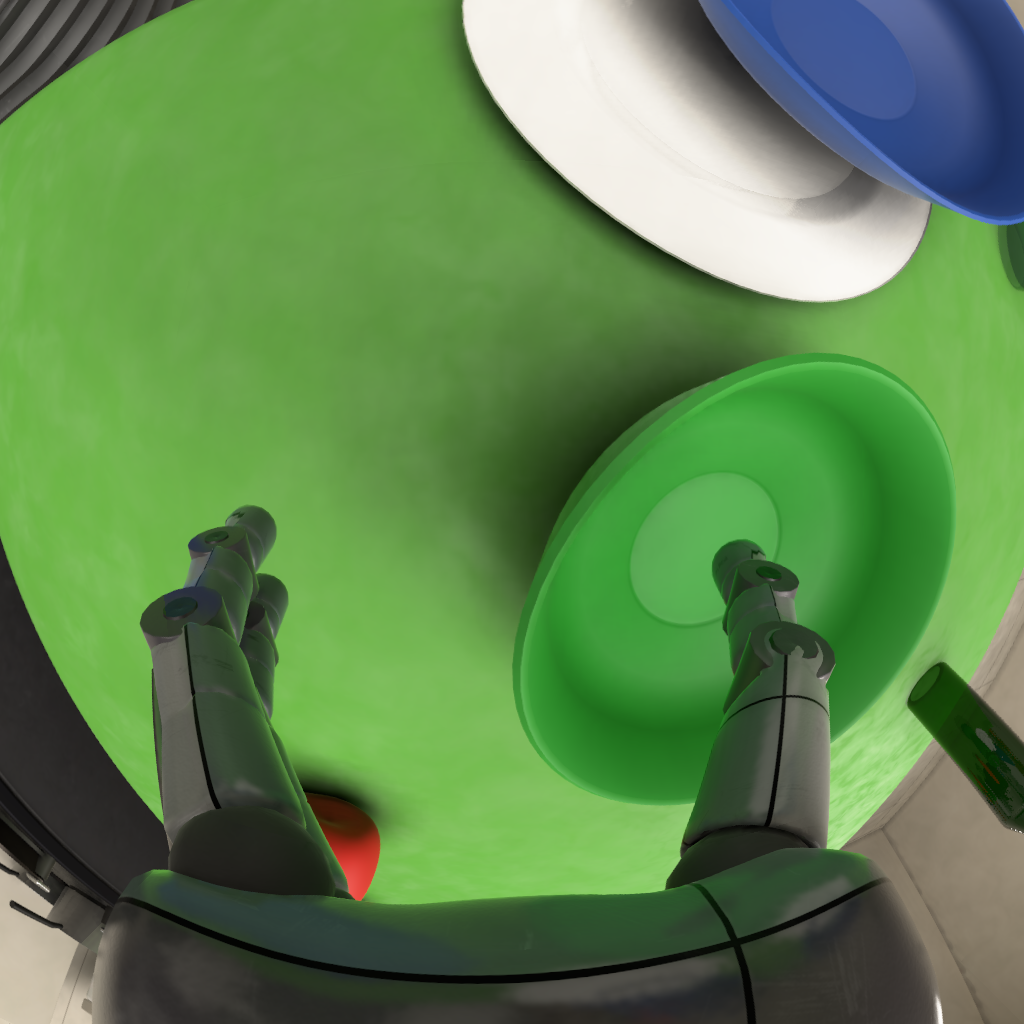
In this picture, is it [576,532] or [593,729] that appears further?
[593,729]

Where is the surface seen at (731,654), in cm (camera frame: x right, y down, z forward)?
(5.1, 3.3, 9.1)

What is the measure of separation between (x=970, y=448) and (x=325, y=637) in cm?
44.4

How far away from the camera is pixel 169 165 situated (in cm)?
12.3

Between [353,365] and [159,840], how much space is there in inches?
59.20

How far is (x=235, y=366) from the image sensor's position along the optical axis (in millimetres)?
166

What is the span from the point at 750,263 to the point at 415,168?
0.464ft

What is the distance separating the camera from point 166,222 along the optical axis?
135 mm

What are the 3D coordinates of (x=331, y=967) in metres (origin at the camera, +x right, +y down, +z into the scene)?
(-0.013, 0.032, 0.018)

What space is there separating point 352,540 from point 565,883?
1.407 ft

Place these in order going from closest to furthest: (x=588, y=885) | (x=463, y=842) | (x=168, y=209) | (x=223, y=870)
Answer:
(x=223, y=870)
(x=168, y=209)
(x=463, y=842)
(x=588, y=885)

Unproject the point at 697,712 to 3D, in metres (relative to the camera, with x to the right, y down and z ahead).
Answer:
(0.098, 0.106, 0.207)

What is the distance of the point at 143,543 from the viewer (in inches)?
7.63

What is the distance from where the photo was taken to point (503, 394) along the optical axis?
0.586 feet

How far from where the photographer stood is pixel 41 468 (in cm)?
17.1

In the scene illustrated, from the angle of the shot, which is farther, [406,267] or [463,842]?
[463,842]

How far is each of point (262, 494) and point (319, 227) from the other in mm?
123

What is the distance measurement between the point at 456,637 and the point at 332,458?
4.24 inches

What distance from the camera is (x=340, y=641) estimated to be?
0.220 m

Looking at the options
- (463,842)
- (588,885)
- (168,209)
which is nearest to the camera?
(168,209)

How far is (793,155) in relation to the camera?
13.3 cm

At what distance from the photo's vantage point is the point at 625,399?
0.182 m
